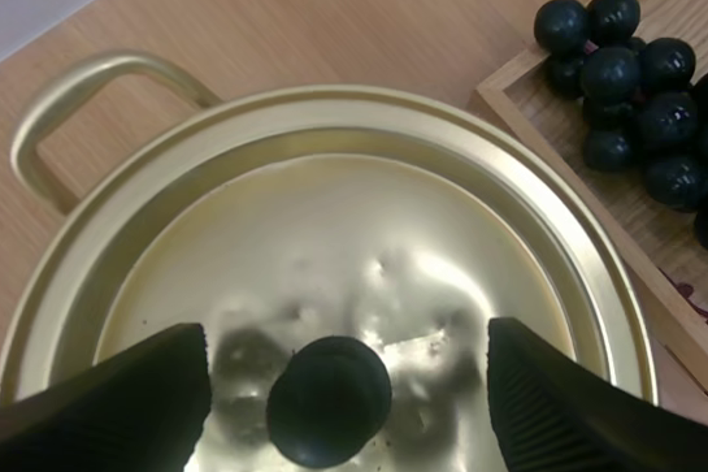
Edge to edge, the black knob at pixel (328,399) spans 3.2cm.
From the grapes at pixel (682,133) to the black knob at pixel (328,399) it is 14.9cm.
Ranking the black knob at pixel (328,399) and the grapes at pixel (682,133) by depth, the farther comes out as the grapes.
